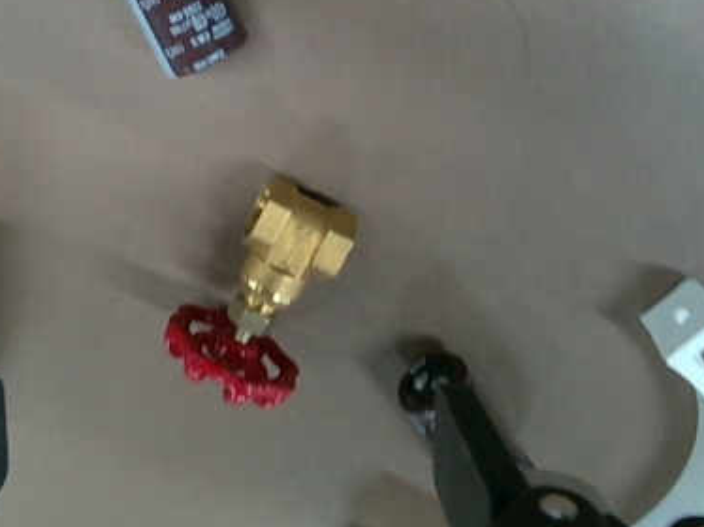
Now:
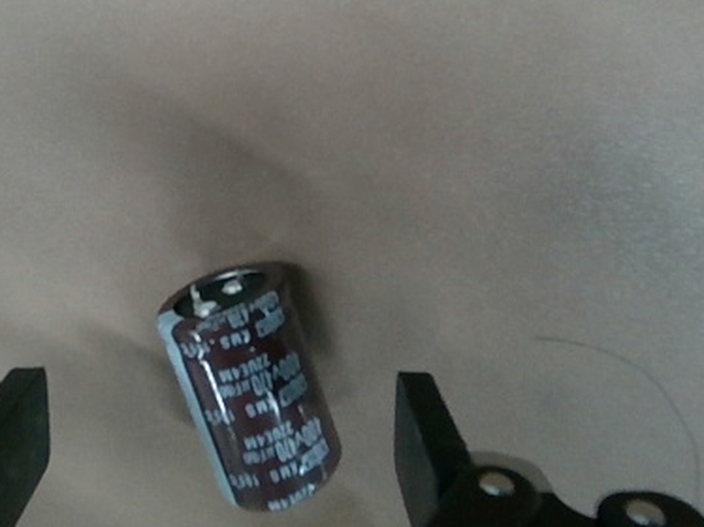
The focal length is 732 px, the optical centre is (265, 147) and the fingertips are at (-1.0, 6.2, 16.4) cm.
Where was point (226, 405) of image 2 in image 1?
out of view
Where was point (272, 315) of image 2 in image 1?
out of view
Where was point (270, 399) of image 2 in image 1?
out of view
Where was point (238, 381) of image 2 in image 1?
out of view
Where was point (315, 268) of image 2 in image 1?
out of view
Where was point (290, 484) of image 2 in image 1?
[206, 48]
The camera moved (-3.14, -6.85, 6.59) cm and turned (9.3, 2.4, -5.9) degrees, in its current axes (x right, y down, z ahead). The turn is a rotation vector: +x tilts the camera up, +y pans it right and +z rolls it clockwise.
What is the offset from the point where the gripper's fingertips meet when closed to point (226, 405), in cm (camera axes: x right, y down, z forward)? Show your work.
Match in image 1: out of view, so can't triangulate
Estimated depth ≈ 15.3 cm
Right of the camera = (x - centre x) × depth / focal length = (226 - 265) × 15.3 / 732 = -0.8 cm
Down from the camera = (y - centre y) × depth / focal length = (405 - 147) × 15.3 / 732 = 5.4 cm
Offset = (right, down, depth) - fingertips = (-0.8, 5.4, 15.3) - (-1.0, 6.2, 16.4) = (0.2, -0.8, -1.1) cm
Between the fingers? yes
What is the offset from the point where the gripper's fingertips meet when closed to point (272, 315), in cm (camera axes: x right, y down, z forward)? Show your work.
Match in image 1: out of view, so can't triangulate
Estimated depth ≈ 15.3 cm
Right of the camera = (x - centre x) × depth / focal length = (272 - 265) × 15.3 / 732 = 0.1 cm
Down from the camera = (y - centre y) × depth / focal length = (315 - 147) × 15.3 / 732 = 3.5 cm
Offset = (right, down, depth) - fingertips = (0.1, 3.5, 15.3) - (-1.0, 6.2, 16.4) = (1.1, -2.7, -1.1) cm
Between the fingers? no
